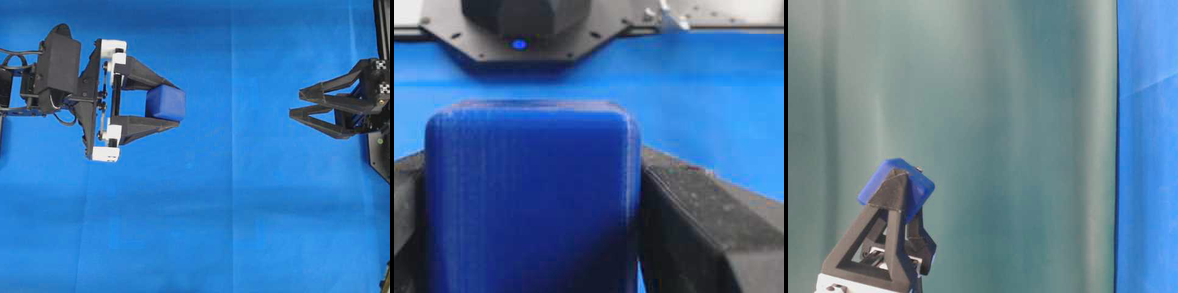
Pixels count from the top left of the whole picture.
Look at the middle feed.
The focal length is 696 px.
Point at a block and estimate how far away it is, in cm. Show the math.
Pixel: (531, 210)
Edge pixels: (425, 211), (637, 214)
Apparent span = sqrt((637 - 425)^2 + (214 - 211)^2) = 212 px
Physical span: about 4.2 cm
Distance from the camera = focal length * physical span / apparent span = 696 * 4.2 / 212 = 13.8 cm
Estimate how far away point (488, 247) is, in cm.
13.7
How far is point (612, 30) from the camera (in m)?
0.63
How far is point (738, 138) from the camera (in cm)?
56.1
